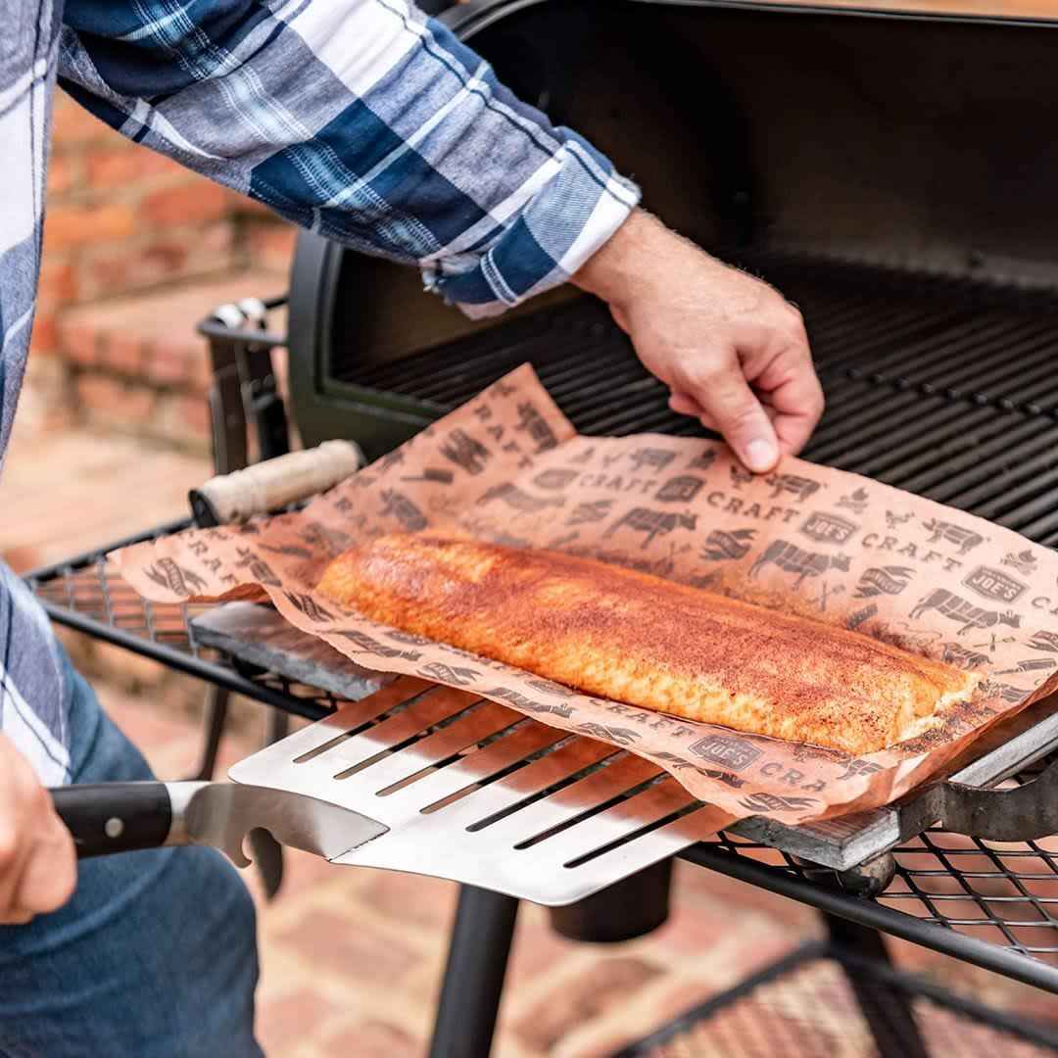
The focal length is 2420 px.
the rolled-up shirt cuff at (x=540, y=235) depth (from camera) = 1.3 meters.
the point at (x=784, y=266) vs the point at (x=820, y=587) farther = The point at (x=784, y=266).
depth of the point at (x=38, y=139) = 1.1 meters.
